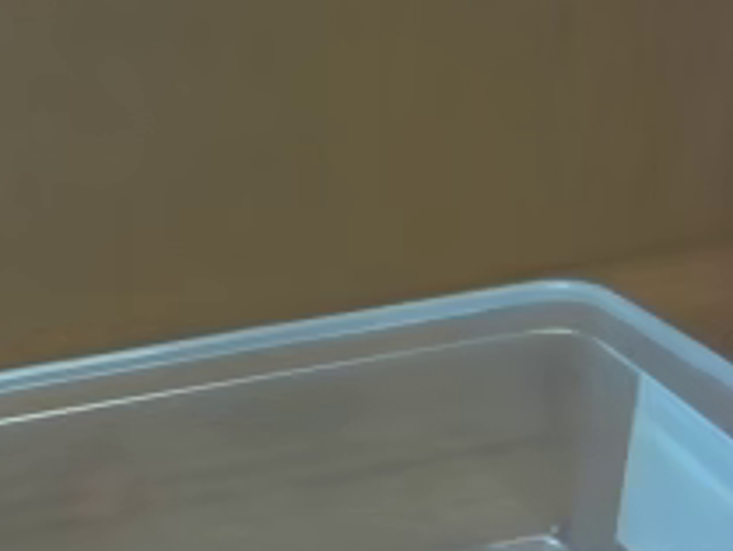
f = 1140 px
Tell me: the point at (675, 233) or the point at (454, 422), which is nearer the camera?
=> The point at (454, 422)
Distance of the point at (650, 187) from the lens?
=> 71.7cm
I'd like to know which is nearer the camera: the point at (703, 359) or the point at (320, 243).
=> The point at (703, 359)
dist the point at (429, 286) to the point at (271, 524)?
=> 29.2cm
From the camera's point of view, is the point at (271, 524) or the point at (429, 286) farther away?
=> The point at (429, 286)
